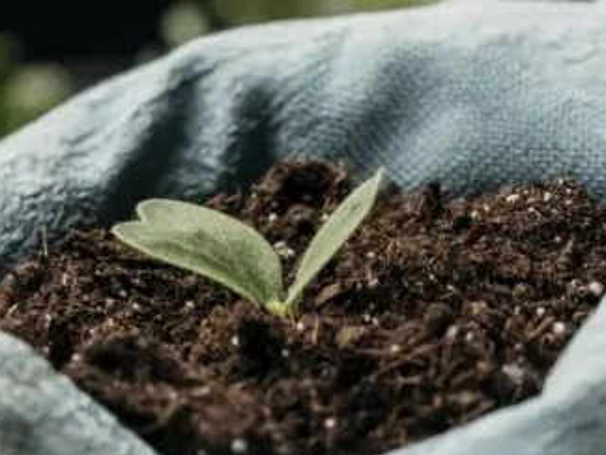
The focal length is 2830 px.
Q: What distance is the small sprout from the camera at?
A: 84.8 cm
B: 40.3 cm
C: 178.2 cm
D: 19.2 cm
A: B
